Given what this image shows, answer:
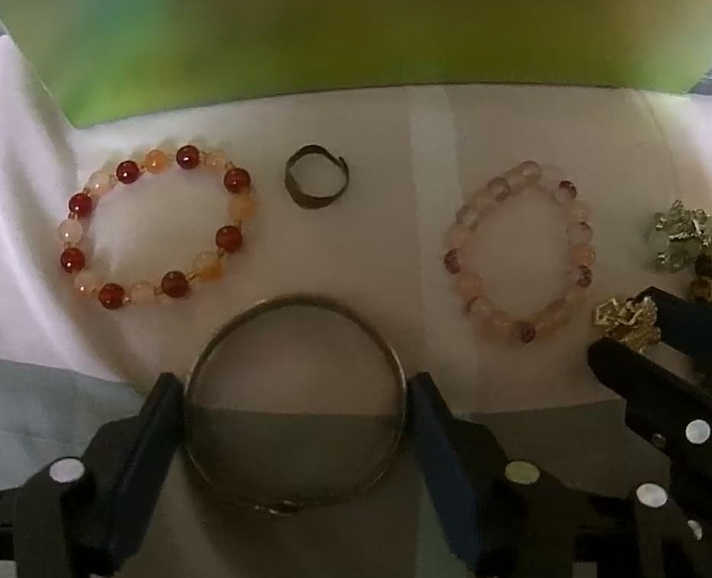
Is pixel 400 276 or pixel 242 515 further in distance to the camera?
pixel 400 276

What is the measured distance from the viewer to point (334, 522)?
0.114 meters

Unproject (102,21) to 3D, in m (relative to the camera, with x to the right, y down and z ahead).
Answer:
(-0.065, -0.071, 0.095)

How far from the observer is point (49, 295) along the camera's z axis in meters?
0.119

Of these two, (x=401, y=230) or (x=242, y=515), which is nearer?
(x=242, y=515)

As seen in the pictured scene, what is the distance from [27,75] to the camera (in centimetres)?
13.5

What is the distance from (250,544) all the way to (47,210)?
0.391 feet

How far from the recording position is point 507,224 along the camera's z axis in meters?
0.142

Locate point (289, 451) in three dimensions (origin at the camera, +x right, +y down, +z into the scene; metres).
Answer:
(-0.017, 0.043, 0.118)

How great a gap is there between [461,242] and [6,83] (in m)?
0.182

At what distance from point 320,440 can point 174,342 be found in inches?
1.89

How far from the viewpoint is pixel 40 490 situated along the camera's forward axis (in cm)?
6.2

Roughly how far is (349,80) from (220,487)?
13.1 centimetres

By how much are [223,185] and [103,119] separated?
5.2cm

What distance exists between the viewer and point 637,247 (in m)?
0.146

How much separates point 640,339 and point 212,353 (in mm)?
130

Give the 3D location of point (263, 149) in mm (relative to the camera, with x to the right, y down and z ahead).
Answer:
(-29, -44, 140)

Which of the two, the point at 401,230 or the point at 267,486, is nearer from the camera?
the point at 267,486

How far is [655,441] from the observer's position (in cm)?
10.3

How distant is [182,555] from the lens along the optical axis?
0.106m

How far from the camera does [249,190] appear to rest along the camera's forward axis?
13.6 cm
